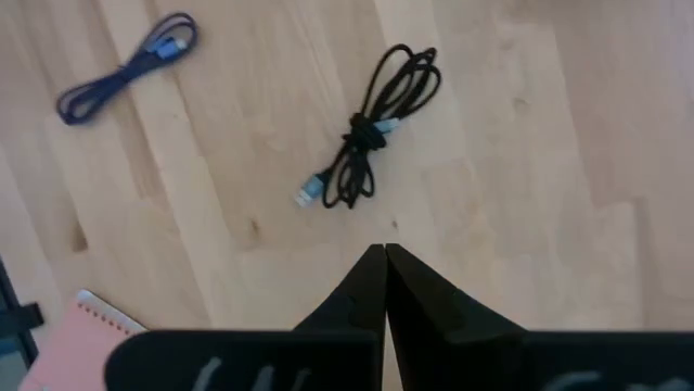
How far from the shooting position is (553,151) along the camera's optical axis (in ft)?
0.99

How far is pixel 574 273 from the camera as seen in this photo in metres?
0.31

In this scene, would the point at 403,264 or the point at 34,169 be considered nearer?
the point at 403,264

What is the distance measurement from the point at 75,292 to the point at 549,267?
46.1cm

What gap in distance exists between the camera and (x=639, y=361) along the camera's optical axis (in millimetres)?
34

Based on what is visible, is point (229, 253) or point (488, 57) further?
point (229, 253)

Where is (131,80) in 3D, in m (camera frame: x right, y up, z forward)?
(-0.197, 0.105, 0.314)

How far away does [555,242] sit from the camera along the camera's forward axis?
1.023ft

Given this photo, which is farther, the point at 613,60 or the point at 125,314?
the point at 125,314

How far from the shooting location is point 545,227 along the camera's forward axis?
31.1 centimetres

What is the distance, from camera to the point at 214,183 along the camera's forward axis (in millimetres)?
324

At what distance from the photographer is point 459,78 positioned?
299 millimetres

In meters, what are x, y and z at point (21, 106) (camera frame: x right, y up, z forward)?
(-0.308, 0.085, 0.325)

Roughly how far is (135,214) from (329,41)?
0.799ft

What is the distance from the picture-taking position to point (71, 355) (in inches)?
13.63

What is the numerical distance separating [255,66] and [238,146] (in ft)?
0.23

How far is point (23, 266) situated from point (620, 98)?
583mm
